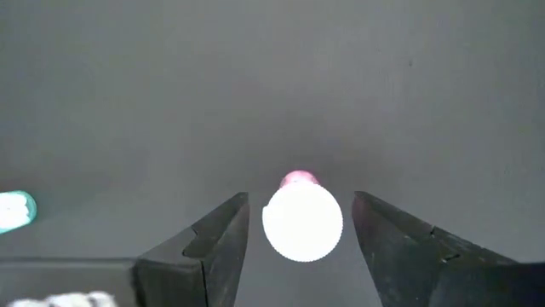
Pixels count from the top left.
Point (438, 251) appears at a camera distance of 6.1 cm.
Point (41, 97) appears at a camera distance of 16.3 cm.
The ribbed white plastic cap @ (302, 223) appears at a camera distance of 9.4 cm.
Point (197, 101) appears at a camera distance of 15.6 cm.
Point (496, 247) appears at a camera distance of 14.9 cm.
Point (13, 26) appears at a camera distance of 16.1 cm.
